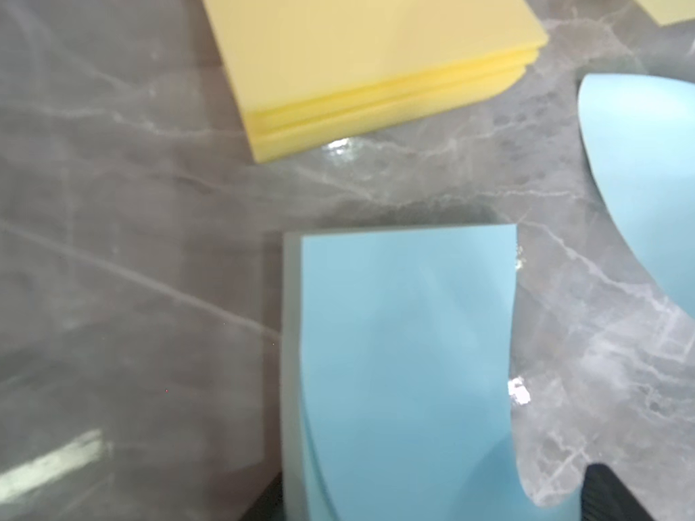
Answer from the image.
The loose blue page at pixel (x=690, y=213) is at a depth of 4.5 in.
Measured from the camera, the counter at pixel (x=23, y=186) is 3.5 in away.
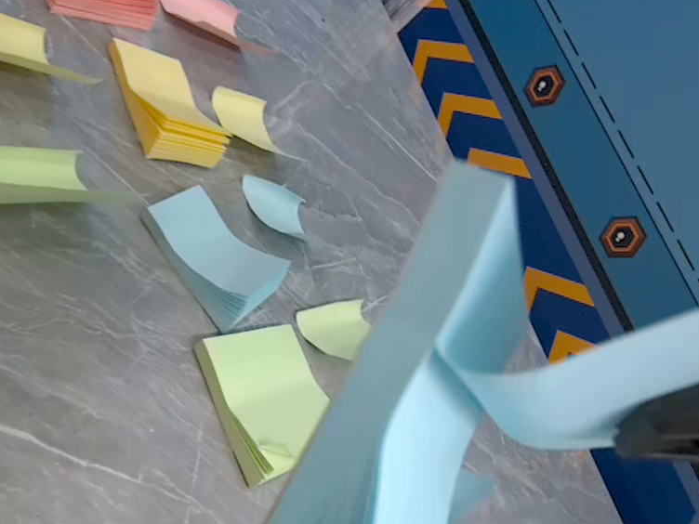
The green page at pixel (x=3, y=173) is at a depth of 10.7 in.
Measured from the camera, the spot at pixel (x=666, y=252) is 29.0 in away.
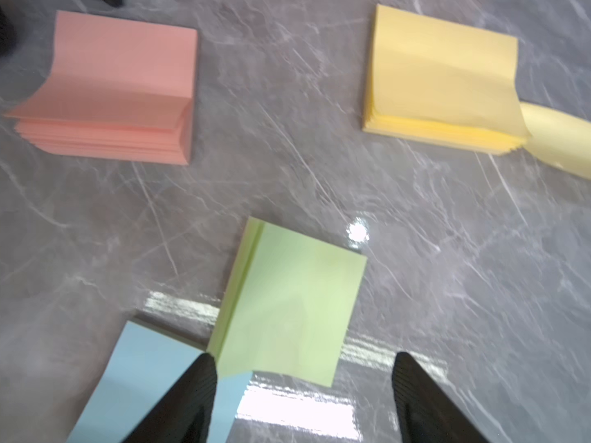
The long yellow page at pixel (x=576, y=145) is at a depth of 7.3 in.
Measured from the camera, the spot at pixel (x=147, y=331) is 6.4 in away.
